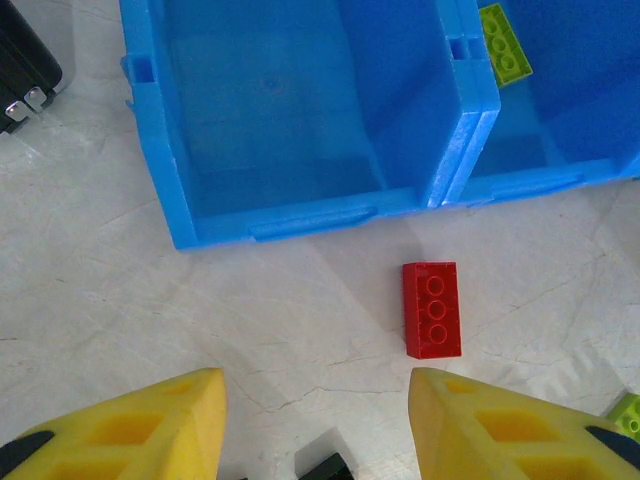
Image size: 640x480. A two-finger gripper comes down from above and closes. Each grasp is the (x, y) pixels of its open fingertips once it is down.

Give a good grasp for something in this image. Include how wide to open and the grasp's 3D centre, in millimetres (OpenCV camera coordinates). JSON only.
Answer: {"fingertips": [[416, 371], [426, 248]], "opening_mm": 87, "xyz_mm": [76, 48, 279]}

